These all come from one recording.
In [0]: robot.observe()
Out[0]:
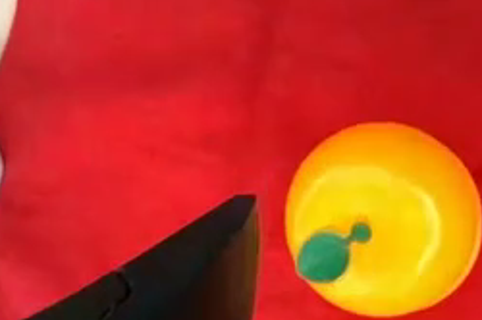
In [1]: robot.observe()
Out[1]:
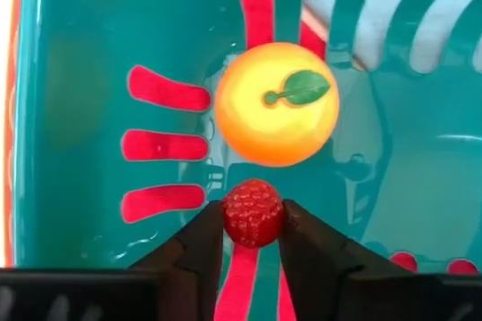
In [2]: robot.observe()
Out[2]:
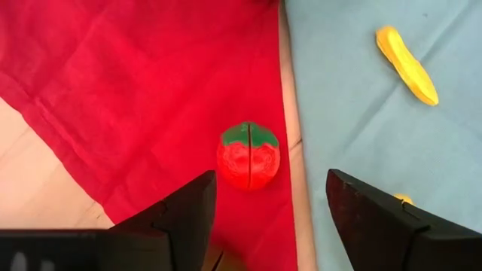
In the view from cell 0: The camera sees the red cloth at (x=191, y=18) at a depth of 22.0 centimetres.
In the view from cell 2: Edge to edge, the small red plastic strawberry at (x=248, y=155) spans 4.0 centimetres.
